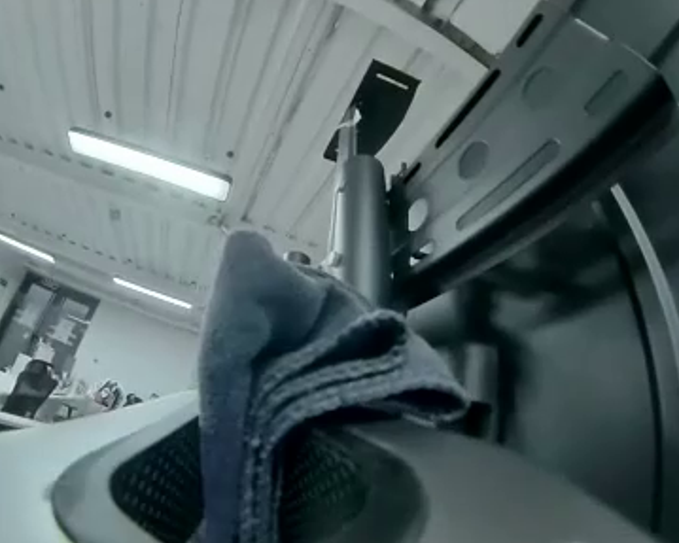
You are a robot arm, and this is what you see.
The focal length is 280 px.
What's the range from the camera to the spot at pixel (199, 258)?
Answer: about 3.1 m
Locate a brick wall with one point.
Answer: The camera can't see the brick wall from here.
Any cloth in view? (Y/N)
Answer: Y
